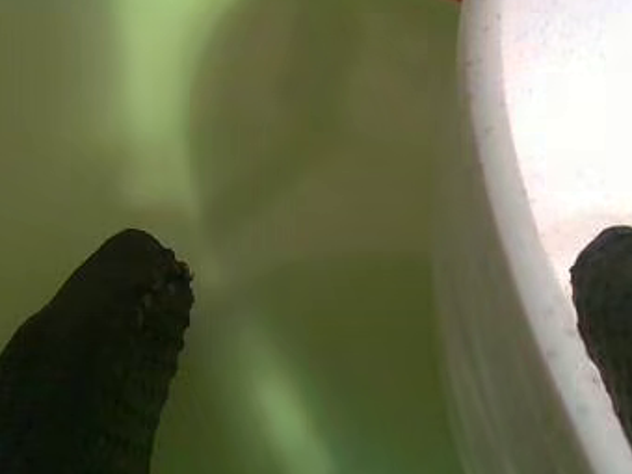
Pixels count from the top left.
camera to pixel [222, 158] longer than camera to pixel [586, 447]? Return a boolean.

true

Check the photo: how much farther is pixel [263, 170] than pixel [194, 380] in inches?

1.0 inches

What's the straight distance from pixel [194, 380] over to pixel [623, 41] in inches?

3.9 inches

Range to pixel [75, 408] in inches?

2.7 inches

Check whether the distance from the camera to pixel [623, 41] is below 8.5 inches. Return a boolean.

true

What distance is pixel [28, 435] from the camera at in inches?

2.5 inches

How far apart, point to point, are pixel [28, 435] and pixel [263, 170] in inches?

2.7 inches

